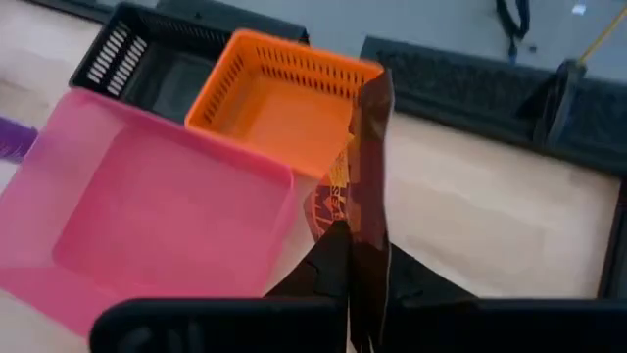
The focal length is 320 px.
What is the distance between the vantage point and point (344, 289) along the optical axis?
0.06 metres

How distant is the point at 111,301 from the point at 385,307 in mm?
340

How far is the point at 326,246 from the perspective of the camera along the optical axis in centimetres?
8.2

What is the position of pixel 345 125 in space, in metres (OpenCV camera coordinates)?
(0.031, -0.053, 0.319)

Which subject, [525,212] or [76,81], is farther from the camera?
[76,81]

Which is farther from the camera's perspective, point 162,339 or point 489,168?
point 489,168

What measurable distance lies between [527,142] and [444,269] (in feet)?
0.44

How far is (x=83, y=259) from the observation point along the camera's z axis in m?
0.33

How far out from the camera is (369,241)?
0.250 ft

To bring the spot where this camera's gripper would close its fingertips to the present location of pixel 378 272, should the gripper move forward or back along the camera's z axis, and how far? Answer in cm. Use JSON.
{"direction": "back", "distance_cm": 3.9}

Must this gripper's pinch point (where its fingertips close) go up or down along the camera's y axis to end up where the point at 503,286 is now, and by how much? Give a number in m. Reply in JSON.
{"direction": "down", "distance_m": 0.073}

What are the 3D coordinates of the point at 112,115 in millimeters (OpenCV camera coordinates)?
(-220, -68, 342)

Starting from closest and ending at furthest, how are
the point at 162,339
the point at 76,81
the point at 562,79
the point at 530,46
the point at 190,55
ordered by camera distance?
the point at 162,339 < the point at 562,79 < the point at 76,81 < the point at 190,55 < the point at 530,46

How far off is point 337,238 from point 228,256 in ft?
0.80

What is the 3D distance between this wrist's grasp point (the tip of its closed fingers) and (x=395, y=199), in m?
0.20

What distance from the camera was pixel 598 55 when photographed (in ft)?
3.73

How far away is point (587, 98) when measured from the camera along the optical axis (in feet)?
0.91

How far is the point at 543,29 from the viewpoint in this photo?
1.20 m

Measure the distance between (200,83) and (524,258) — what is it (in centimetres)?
36.7

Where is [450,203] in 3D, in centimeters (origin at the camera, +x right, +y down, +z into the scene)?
(12.4, 2.3, 28.8)

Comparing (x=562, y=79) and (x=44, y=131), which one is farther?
(x=44, y=131)

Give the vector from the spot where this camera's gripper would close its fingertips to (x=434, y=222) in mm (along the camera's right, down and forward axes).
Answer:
(98, 21, 177)

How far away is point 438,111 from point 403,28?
115.6 centimetres

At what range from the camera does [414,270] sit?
0.07m

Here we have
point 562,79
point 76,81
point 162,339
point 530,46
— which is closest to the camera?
point 162,339

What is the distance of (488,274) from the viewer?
0.881 feet

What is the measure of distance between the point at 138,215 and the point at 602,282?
0.43 m
